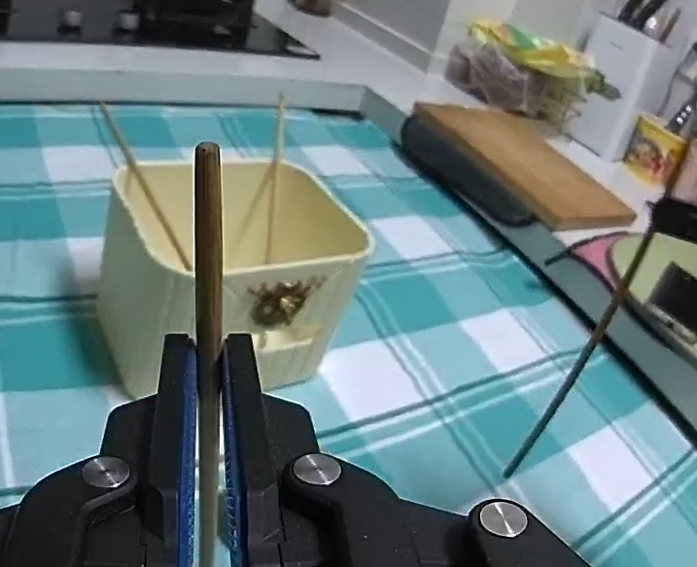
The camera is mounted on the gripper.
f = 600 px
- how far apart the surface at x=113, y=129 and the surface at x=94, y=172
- 87 mm
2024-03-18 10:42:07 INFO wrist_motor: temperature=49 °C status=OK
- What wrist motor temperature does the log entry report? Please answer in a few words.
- 49 °C
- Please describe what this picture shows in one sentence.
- A black gripper holds a thin wooden stick upright in front of a cream container with two similar sticks inside, on a teal and white cloth in a kitchen.
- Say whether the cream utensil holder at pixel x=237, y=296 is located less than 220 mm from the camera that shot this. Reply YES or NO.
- NO
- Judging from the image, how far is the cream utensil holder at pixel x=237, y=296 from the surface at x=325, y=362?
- 159 mm
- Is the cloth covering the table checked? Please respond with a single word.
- Yes
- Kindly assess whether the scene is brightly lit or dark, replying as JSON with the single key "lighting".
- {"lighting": "brightly lit"}
